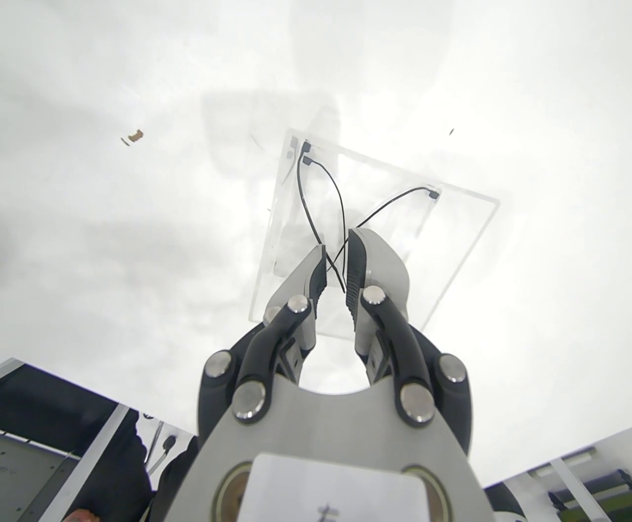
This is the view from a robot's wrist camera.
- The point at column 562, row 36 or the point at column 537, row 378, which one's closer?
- Comparing how far the point at column 537, row 378 and the point at column 562, row 36 are from the camera, the nearer is the point at column 562, row 36.
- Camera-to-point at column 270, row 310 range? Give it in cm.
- From where the picture was taken, the point at column 270, row 310 is about 8.7 cm away.
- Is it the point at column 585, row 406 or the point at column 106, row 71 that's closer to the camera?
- The point at column 585, row 406 and the point at column 106, row 71 differ in depth, and the closer of them is the point at column 106, row 71.
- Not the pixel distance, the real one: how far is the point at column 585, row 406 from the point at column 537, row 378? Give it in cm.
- The straight-line distance between the point at column 585, row 406 and the point at column 537, row 378 is 8.3 cm.
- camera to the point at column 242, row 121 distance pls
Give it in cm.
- In camera coordinates, the point at column 242, row 121 has a depth of 11.4 cm.
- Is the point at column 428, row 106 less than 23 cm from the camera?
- Yes
